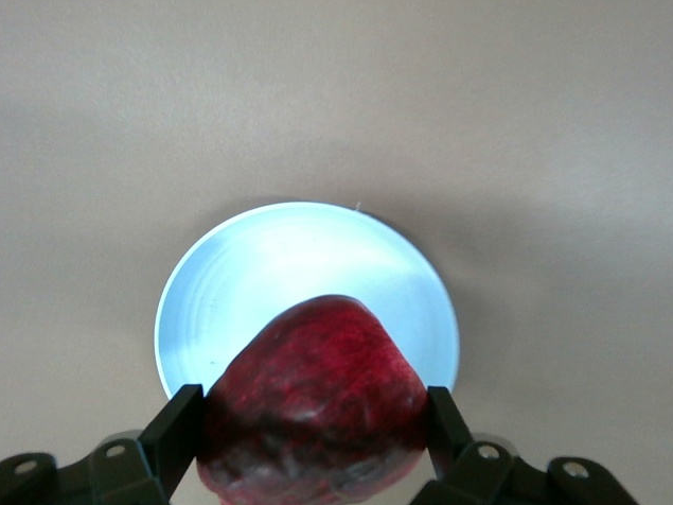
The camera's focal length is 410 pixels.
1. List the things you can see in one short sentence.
There is a dark red apple-like fruit, a round light blue plate, and two black gripper fingers on a plain greyish-beige surface.
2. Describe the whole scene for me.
A black two-fingered gripper has a dark red, apple-like fruit between its fingers at the bottom of the view. Behind the fruit is a round, light blue plate on a plain greyish-beige surface. The rest of the surface in view looks empty.
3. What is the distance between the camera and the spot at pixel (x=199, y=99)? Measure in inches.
Around 10.4 inches.
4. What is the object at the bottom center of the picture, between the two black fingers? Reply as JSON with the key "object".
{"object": "dark red apple"}
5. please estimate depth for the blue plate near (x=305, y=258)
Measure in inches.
Approximately 10.9 inches.
